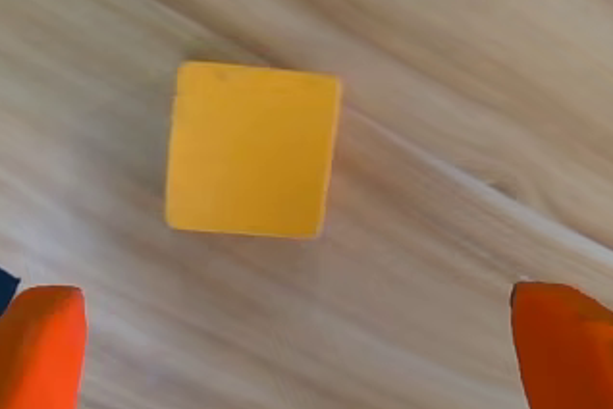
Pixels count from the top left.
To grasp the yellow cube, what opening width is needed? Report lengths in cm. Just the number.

3.9

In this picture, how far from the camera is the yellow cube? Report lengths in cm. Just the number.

17.7

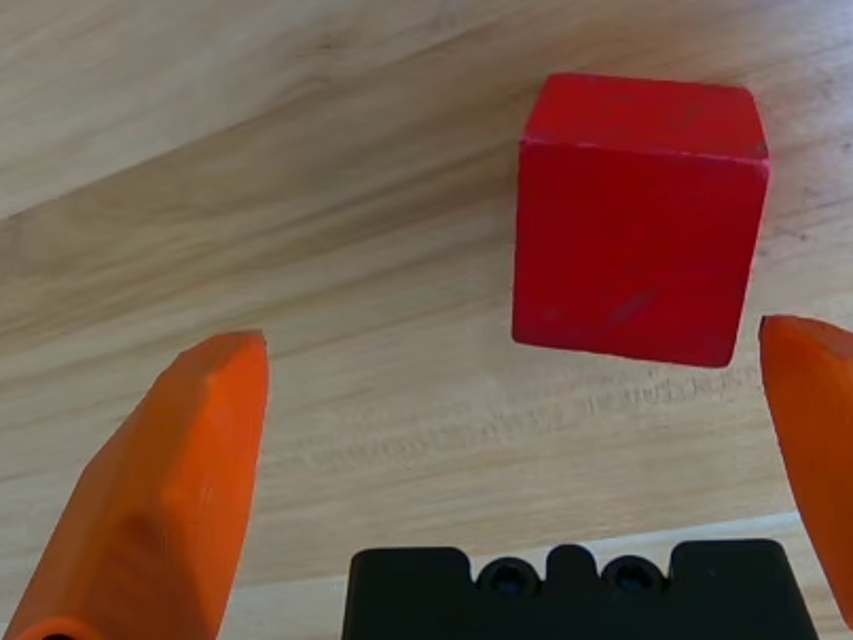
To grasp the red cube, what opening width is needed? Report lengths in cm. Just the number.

3.9

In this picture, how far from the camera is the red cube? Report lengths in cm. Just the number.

13.6

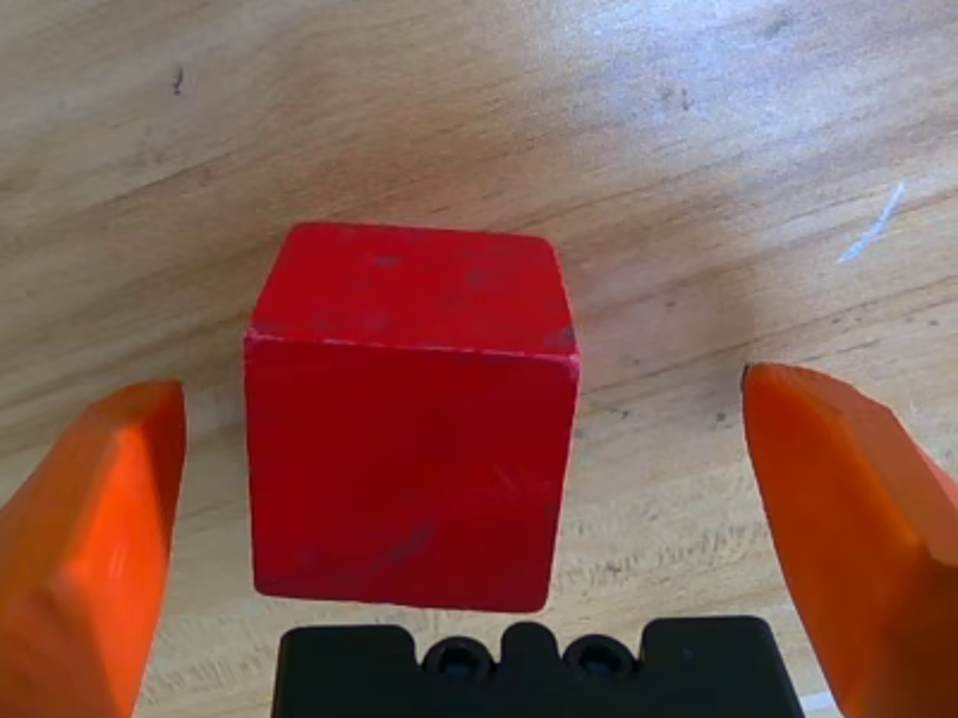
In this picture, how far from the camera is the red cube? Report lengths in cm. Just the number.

10.9

